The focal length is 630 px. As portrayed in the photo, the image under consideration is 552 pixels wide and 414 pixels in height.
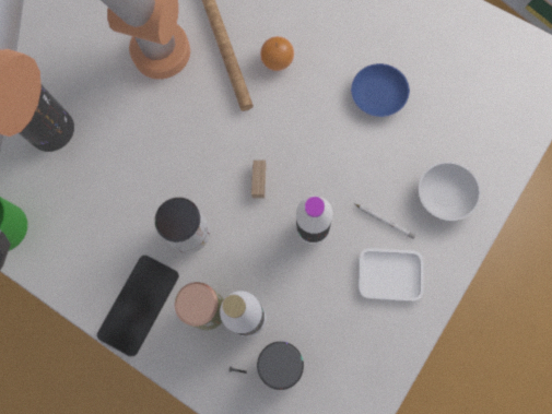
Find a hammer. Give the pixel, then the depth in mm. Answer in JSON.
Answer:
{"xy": [214, 19], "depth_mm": 1168}

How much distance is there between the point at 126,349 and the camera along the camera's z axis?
104.3 centimetres

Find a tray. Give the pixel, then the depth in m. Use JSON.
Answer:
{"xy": [390, 274], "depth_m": 1.060}

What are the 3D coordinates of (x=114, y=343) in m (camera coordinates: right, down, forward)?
(-0.269, 0.227, 1.046)

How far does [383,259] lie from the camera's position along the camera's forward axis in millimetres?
1067

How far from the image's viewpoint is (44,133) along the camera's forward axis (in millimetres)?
1069

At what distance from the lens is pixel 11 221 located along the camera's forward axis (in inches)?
41.20

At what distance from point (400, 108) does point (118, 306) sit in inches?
23.62

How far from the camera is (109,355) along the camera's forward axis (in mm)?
1869

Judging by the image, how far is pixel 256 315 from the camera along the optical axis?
90.6cm

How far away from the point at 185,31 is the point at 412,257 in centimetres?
60.1

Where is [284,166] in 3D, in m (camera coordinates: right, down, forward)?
(0.016, -0.073, 1.118)

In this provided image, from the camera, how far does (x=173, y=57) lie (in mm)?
1141

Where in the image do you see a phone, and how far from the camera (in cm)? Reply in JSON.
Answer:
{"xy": [138, 306], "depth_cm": 105.9}

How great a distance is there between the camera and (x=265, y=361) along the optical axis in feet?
3.063
